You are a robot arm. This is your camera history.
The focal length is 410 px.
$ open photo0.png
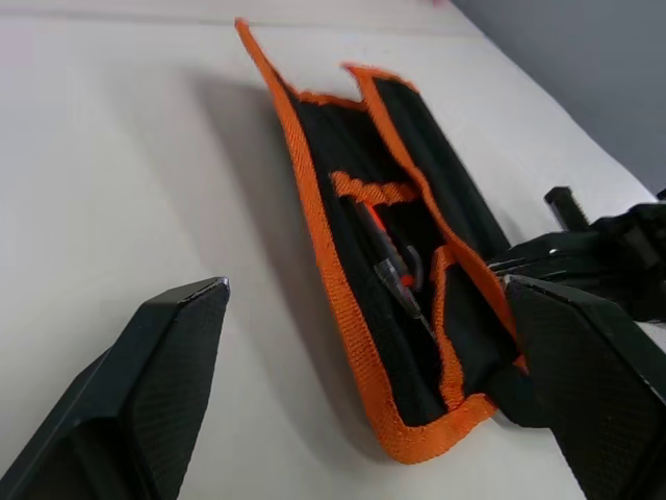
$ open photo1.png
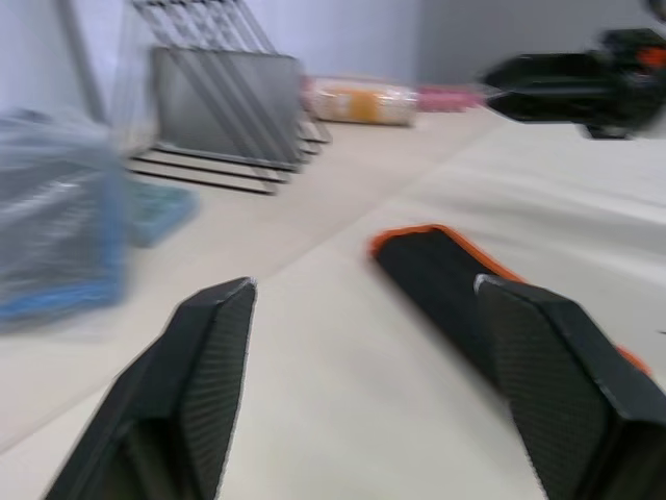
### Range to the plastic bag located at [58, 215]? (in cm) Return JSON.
{"result_cm": 27.9}

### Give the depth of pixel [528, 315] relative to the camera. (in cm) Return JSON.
{"result_cm": 7.5}

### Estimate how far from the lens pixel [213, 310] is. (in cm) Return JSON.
{"result_cm": 7.2}

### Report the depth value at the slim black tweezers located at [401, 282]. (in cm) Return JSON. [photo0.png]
{"result_cm": 15.0}

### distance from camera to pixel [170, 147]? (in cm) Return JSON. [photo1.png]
{"result_cm": 48.9}

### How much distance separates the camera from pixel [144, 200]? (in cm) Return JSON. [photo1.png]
{"result_cm": 32.1}

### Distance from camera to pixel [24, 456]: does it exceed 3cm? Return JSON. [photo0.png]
{"result": true}

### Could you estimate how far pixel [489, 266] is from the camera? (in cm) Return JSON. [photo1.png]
{"result_cm": 27.4}

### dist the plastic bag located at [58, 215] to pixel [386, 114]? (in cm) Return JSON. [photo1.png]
{"result_cm": 41.6}

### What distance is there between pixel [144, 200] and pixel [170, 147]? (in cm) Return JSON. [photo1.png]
{"result_cm": 19.2}

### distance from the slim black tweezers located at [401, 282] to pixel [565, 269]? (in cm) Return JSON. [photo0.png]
{"result_cm": 8.9}

